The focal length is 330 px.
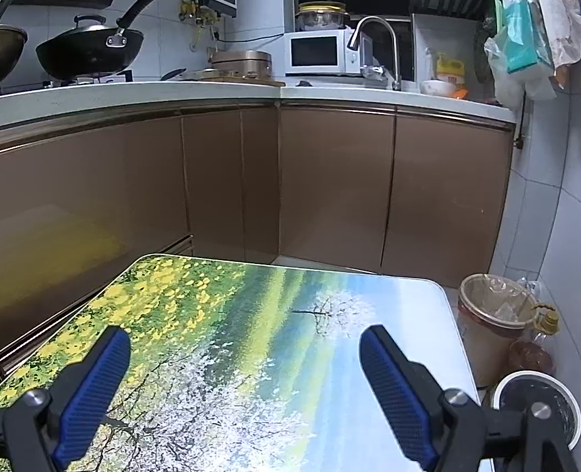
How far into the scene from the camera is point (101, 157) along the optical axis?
20.42 inches

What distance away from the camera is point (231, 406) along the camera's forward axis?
323mm

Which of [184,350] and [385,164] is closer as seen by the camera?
[184,350]

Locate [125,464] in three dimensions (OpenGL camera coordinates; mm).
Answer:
(-149, -220, -234)

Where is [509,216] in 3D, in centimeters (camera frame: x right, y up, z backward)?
(77.4, 6.5, -98.9)

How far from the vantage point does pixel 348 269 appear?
1.377 metres

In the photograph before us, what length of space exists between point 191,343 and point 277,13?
1790mm

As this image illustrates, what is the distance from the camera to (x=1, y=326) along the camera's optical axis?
357 millimetres

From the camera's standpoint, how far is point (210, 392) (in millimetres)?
339

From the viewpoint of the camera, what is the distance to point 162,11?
1208 millimetres

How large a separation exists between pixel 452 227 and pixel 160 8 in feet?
5.134

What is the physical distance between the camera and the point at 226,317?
0.472 metres

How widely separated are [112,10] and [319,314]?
134.6 centimetres

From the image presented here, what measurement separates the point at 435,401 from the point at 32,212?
0.549 metres

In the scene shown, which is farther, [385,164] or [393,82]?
[393,82]

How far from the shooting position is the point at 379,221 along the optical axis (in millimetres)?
1254
